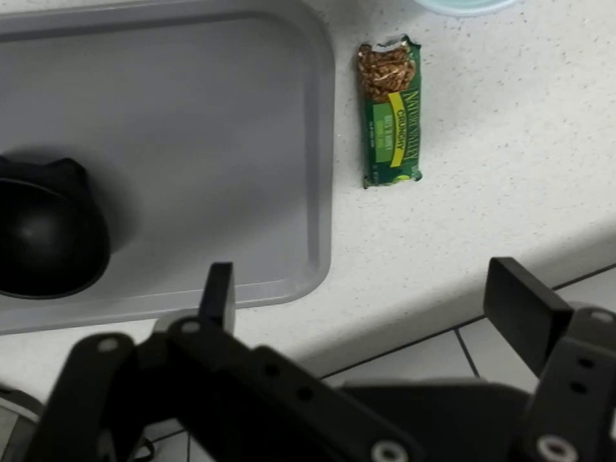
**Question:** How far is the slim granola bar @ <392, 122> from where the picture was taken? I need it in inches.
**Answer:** Estimated at 13.9 inches.

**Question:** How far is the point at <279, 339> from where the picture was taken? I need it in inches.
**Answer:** Estimated at 22.2 inches.

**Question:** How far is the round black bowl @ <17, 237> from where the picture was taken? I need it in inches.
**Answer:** Estimated at 13.6 inches.

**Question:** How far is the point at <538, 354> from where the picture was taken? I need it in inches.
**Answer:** Estimated at 5.3 inches.

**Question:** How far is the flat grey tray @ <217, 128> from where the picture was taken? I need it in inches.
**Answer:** Estimated at 14.1 inches.

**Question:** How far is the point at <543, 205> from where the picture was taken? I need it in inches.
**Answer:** Estimated at 18.6 inches.

